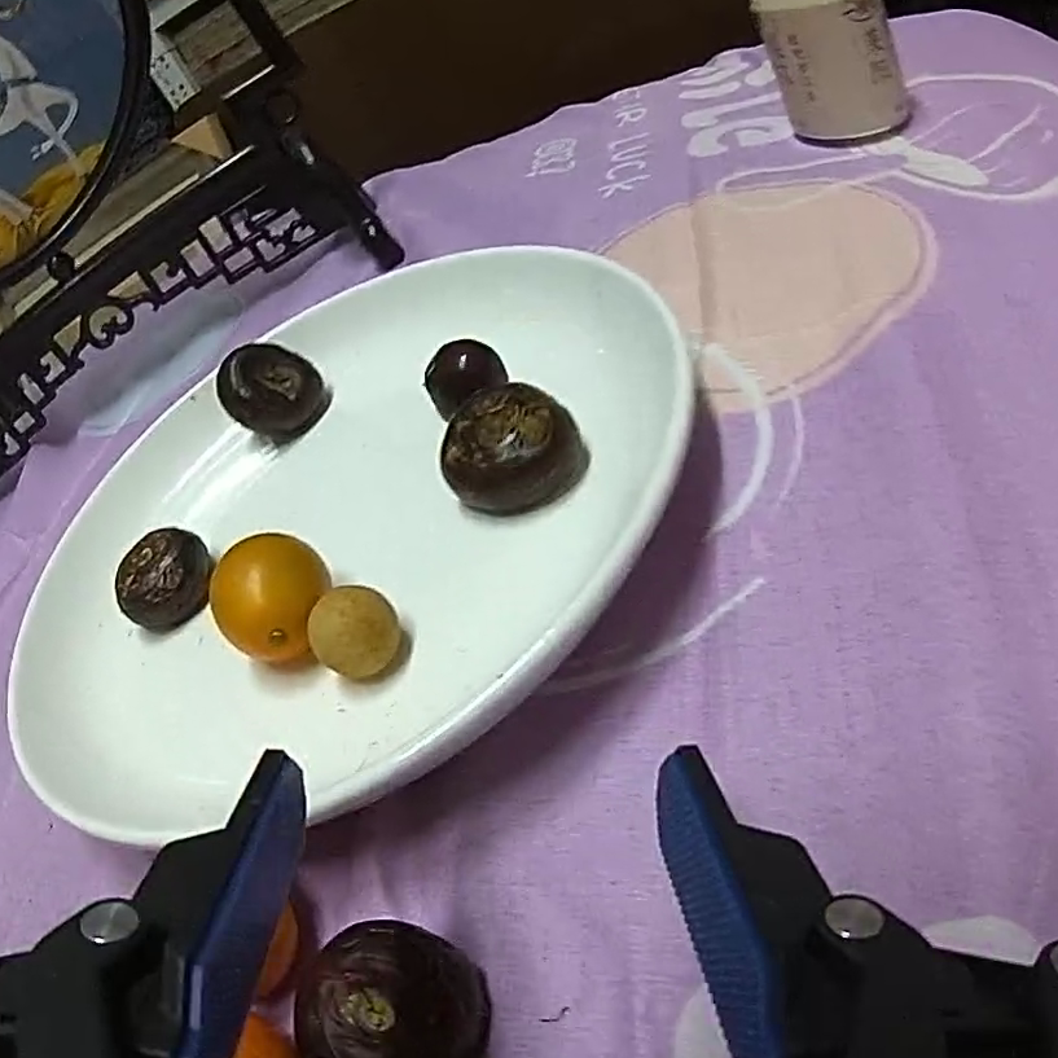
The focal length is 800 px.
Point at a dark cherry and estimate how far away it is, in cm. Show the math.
Pixel: (462, 374)
Endpoints: (428, 393), (495, 351)
Size in pixels = √((495 − 428)² + (393 − 351)²) = 79 px
True size ≈ 2.6 cm
Distance = focal length × true size ÷ size in pixels = 800 × 2.6 ÷ 79 = 26.3 cm
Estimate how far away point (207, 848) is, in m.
0.09
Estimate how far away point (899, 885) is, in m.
0.12
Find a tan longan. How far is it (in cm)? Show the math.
Pixel: (356, 633)
Endpoints: (314, 607), (403, 661)
Size in pixels = √((403 − 314)² + (661 − 607)²) = 104 px
True size ≈ 2.7 cm
Distance = focal length × true size ÷ size in pixels = 800 × 2.7 ÷ 104 = 20.8 cm
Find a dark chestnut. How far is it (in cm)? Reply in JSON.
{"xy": [391, 1012], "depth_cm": 13.6}
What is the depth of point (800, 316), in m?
0.24
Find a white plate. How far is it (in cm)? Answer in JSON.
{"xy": [602, 575], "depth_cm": 16.4}
